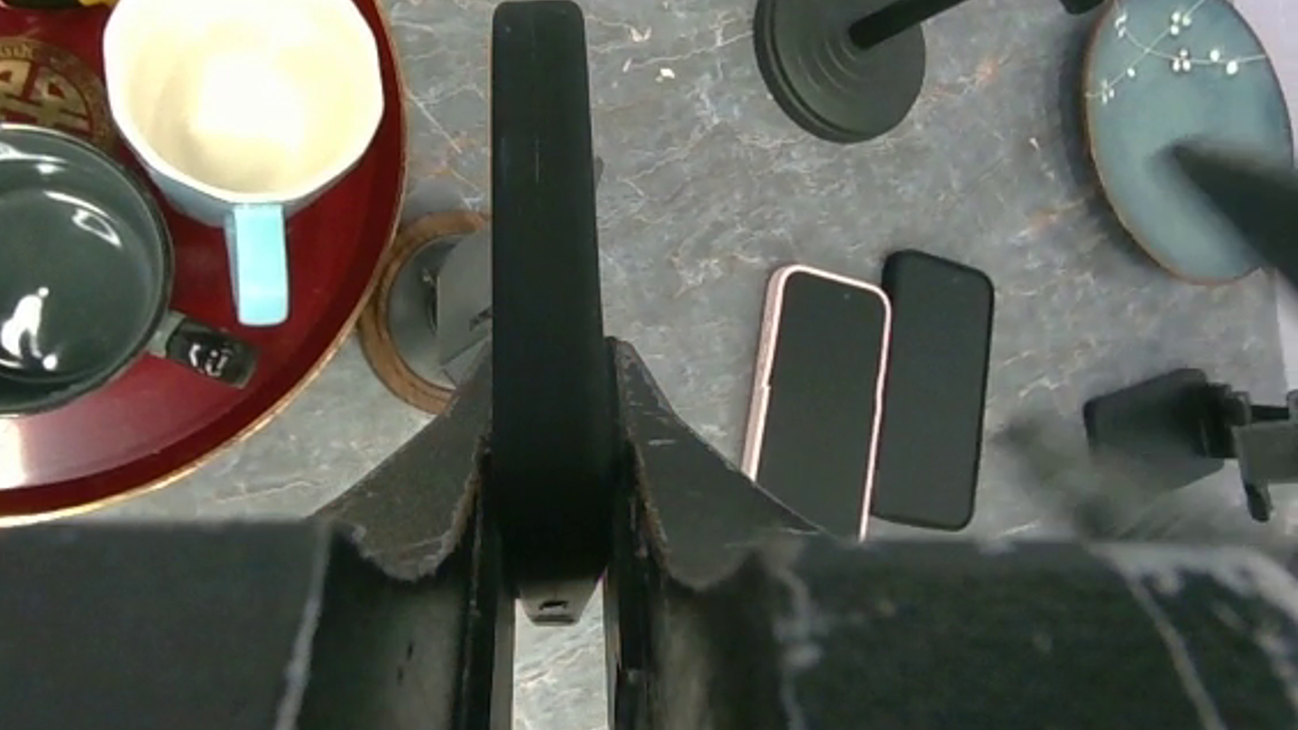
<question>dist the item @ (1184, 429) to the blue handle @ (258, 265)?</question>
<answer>59.9 cm</answer>
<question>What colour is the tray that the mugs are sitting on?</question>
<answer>The tray is dark red with a gold rim.</answer>
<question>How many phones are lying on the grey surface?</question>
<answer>There are two phones.</answer>
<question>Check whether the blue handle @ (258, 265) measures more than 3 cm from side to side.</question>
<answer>no</answer>
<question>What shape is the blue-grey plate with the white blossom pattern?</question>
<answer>Oval, with a curved edge</answer>
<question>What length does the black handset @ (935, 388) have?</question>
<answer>14.9 cm</answer>
